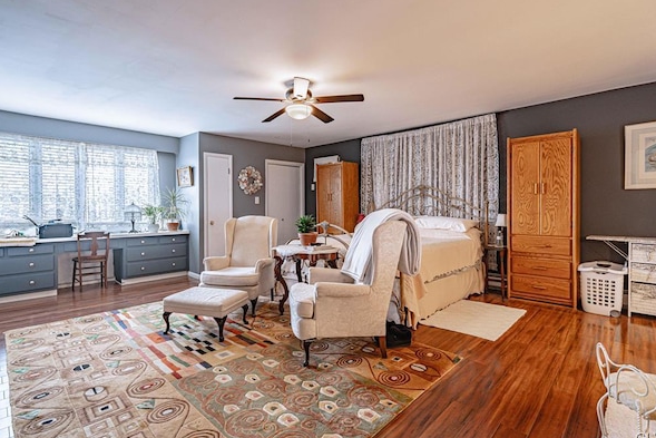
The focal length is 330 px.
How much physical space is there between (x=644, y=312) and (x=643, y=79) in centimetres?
251

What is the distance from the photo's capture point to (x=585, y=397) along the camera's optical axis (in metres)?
2.16

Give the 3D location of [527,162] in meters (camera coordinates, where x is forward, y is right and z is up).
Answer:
(4.19, 2.50, 0.72)

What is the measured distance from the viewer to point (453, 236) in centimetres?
442

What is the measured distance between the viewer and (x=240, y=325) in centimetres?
341

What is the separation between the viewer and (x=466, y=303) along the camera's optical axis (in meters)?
4.20

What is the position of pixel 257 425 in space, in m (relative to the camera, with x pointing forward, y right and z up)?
(1.88, -0.40, -1.17)

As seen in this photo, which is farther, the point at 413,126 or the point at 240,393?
the point at 413,126

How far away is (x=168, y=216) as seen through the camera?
6.07 meters

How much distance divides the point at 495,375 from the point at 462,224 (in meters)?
2.52

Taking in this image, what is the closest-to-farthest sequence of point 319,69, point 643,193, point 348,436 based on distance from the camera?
point 348,436
point 319,69
point 643,193

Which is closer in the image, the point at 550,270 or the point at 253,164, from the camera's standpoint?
the point at 550,270

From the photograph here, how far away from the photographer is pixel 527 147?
13.7 ft

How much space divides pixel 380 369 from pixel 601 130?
396 centimetres

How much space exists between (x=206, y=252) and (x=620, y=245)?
5.95 meters

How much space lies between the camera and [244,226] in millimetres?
4349

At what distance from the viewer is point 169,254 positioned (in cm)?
578

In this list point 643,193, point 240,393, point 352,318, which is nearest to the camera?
point 240,393

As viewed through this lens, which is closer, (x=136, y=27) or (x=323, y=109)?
(x=136, y=27)

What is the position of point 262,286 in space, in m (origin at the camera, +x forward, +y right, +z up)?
(3.90, -0.79, -0.81)

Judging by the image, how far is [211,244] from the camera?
5919mm

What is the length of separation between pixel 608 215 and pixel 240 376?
14.7 ft

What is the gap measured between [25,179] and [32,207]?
42 cm
